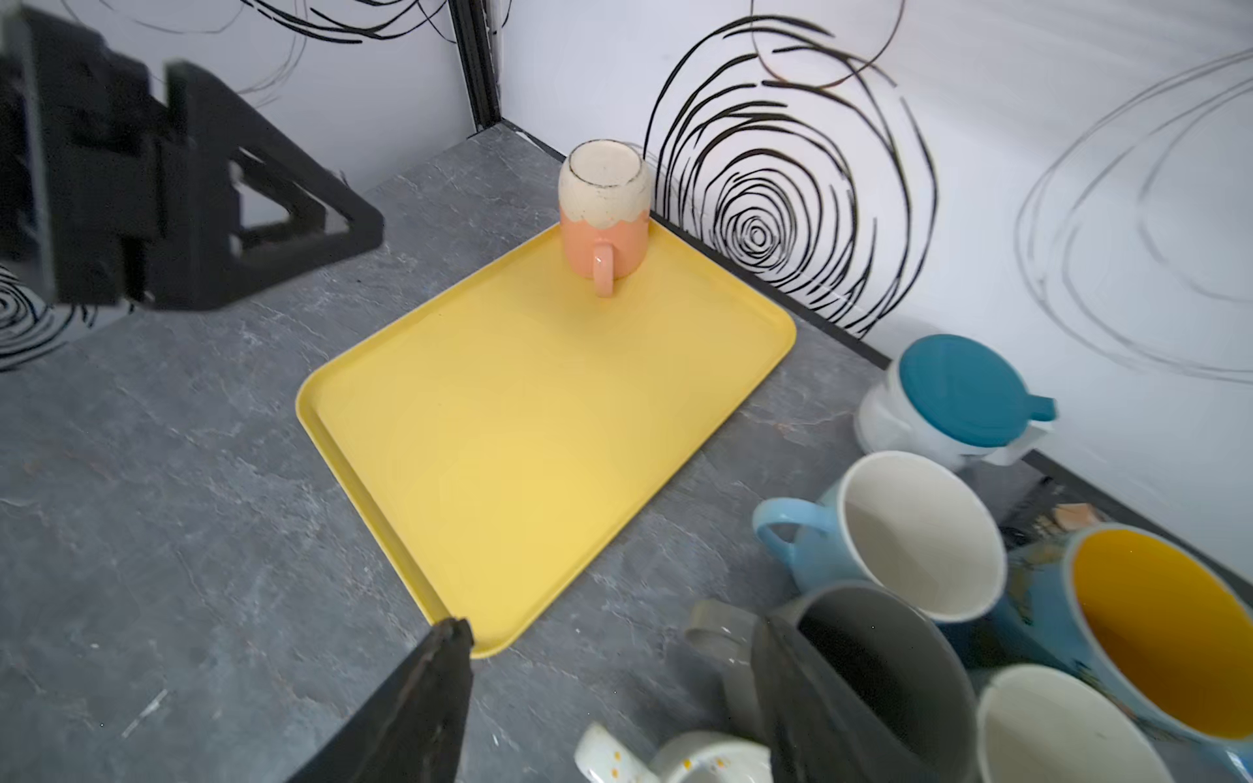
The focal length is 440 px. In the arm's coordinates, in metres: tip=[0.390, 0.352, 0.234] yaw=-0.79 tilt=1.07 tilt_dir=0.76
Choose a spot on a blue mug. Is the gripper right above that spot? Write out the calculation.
Blue mug: pixel (1116, 610)
Going straight down, the gripper lands at: (597, 688)
Error right in the image ≈ 0.277 m
Error up in the image ≈ 0.027 m
Image right, in the arm's axes = (cos(yaw), sin(yaw)) = (cos(-0.79), sin(-0.79)) = (0.704, -0.710)
Image up, in the arm's axes = (-sin(yaw), cos(yaw)) = (0.710, 0.704)
Move = error right × image right + error up × image up = 0.277 × (0.704, -0.710) + 0.027 × (0.710, 0.704) = (0.214, -0.178) m
Goal = tip + move = (0.390, 0.352) + (0.214, -0.178) = (0.604, 0.174) m
Distance to move = √(0.214² + (-0.178)²) = 0.278 m
Lined up (within 0.02 m)? 0.278 ≥ 0.02, so no
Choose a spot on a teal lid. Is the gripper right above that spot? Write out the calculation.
Teal lid: pixel (963, 387)
Going straight down, the gripper lands at: (597, 688)
Error right in the image ≈ 0.251 m
Error up in the image ≈ 0.158 m
Image right, in the arm's axes = (cos(yaw), sin(yaw)) = (cos(-0.79), sin(-0.79)) = (0.704, -0.710)
Image up, in the arm's axes = (-sin(yaw), cos(yaw)) = (0.710, 0.704)
Move = error right × image right + error up × image up = 0.251 × (0.704, -0.710) + 0.158 × (0.710, 0.704) = (0.289, -0.067) m
Goal = tip + move = (0.390, 0.352) + (0.289, -0.067) = (0.679, 0.285) m
Distance to move = √(0.289² + (-0.067)²) = 0.297 m
Lined up (within 0.02 m)? 0.297 ≥ 0.02, so no
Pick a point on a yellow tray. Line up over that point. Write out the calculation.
Yellow tray: pixel (502, 422)
Going straight down, the gripper lands at: (597, 688)
Error right in the image ≈ -0.080 m
Error up in the image ≈ 0.176 m
Image right, in the arm's axes = (cos(yaw), sin(yaw)) = (cos(-0.79), sin(-0.79)) = (0.704, -0.710)
Image up, in the arm's axes = (-sin(yaw), cos(yaw)) = (0.710, 0.704)
Move = error right × image right + error up × image up = -0.080 × (0.704, -0.710) + 0.176 × (0.710, 0.704) = (0.069, 0.181) m
Goal = tip + move = (0.390, 0.352) + (0.069, 0.181) = (0.459, 0.533) m
Distance to move = √(0.069² + 0.181²) = 0.194 m
Lined up already (within 0.02 m)? 0.194 ≥ 0.02, so no
